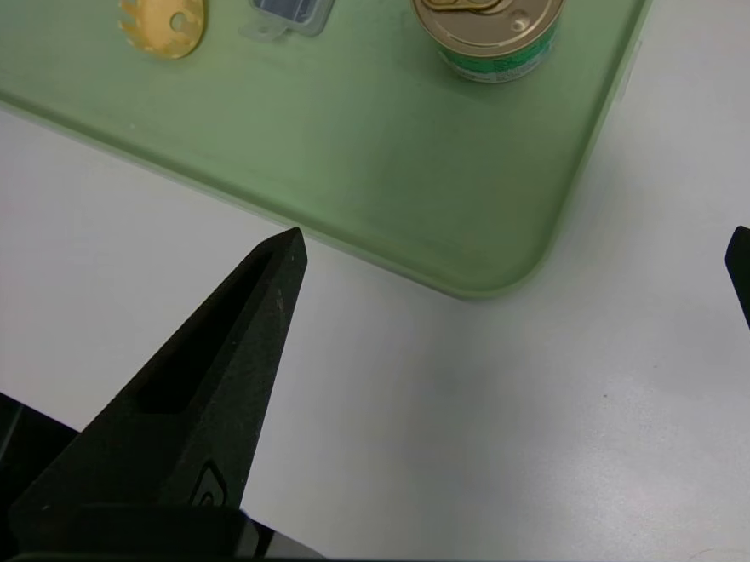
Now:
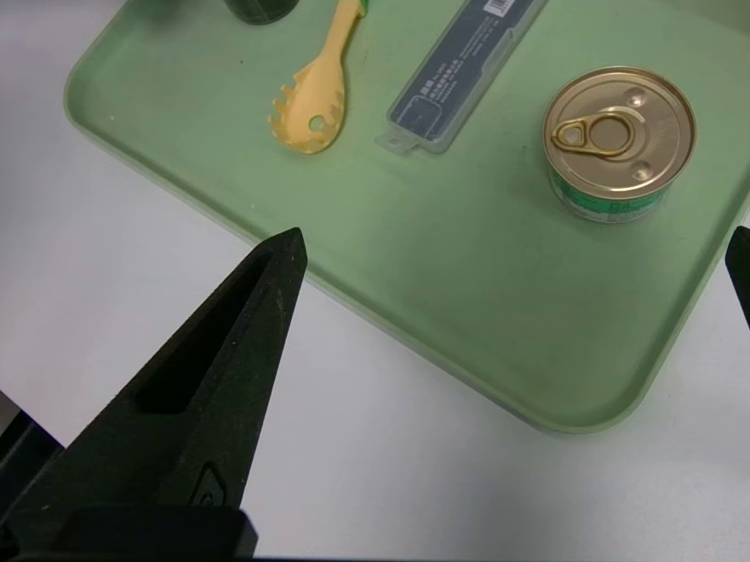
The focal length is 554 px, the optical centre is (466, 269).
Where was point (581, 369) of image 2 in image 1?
[491, 235]
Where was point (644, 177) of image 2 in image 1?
[523, 27]
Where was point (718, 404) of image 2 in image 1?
[623, 245]
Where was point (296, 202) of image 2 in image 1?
[180, 114]
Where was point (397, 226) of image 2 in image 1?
[287, 121]
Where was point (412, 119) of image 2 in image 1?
[277, 1]
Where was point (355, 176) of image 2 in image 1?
[232, 75]
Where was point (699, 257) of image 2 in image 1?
[593, 103]
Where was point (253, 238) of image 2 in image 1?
[142, 162]
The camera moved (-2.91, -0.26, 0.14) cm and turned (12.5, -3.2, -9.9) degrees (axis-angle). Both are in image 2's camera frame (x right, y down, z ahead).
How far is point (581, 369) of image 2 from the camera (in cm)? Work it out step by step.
Same point in image 1: (491, 235)
Lens distortion: small
Without the rotation = (491, 235) rotated by (-12.5, 3.2, 9.9) degrees = (518, 364)
Shift in x = 518 - 581 = -63 px
Pixels from centre = 518 - 466 = 52 px
Depth = (focal length * move right - pixels from centre * move ahead) / shift = (554 * (-2.91) - 52 * 0.14) / (-63) = (-1612.14 - 7.28) / (-63) = -1619.42 / (-63) = 25.7 cm
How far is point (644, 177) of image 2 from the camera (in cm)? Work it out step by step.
Same point in image 1: (523, 27)
Lens distortion: small
Without the rotation = (523, 27) rotated by (-12.5, 3.2, 9.9) degrees = (578, 173)
Shift in x = 578 - 644 = -66 px
Pixels from centre = 578 - 466 = 112 px
Depth = (focal length * move right - pixels from centre * move ahead) / shift = (554 * (-2.91) - 112 * 0.14) / (-66) = (-1612.14 - 15.68) / (-66) = -1627.82 / (-66) = 24.7 cm
